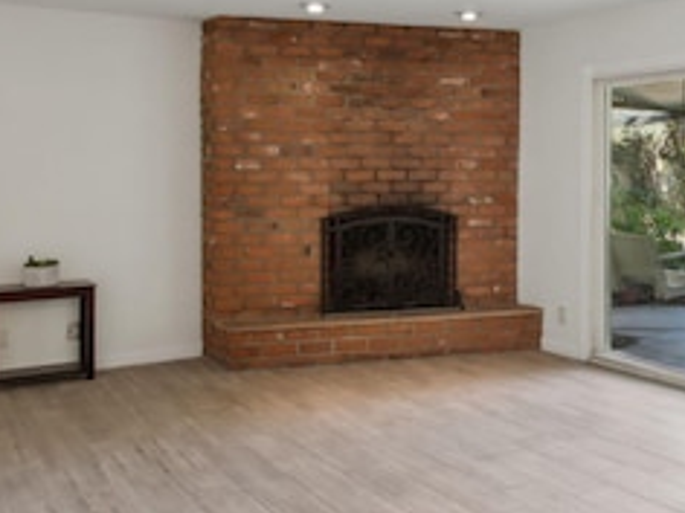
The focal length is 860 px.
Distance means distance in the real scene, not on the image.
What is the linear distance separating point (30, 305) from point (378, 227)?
2.13 metres

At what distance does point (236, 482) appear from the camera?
3.86 metres

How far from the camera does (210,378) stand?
225 inches

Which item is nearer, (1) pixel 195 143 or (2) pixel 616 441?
(2) pixel 616 441

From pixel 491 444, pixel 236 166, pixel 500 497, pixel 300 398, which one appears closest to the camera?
pixel 500 497

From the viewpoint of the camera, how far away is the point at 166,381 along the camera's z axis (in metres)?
5.73

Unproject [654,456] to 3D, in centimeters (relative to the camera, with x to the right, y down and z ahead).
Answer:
(138, 90, 370)

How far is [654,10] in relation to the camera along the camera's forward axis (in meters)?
4.80

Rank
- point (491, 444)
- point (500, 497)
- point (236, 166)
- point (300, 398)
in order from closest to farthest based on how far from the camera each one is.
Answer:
1. point (500, 497)
2. point (491, 444)
3. point (300, 398)
4. point (236, 166)

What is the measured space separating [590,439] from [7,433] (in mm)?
2832

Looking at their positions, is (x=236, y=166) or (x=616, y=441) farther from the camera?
(x=236, y=166)

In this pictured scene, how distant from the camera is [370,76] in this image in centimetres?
604

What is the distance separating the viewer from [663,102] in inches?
195

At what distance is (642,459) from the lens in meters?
3.68

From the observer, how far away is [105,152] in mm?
6129

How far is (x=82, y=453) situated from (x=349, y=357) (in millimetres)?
1880

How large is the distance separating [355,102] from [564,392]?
2.49 metres

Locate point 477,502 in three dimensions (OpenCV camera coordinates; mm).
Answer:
(536, 941, 3392)

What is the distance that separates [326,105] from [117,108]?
1.31 m

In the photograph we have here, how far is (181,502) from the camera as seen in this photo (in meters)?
3.70

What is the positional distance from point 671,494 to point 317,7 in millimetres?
3498

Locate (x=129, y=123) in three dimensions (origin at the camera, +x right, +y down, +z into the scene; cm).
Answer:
(-132, -90, 615)
